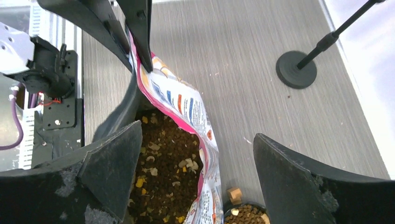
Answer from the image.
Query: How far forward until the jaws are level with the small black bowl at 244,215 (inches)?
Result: Around 0.6 in.
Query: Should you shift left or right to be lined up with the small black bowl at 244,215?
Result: Right.
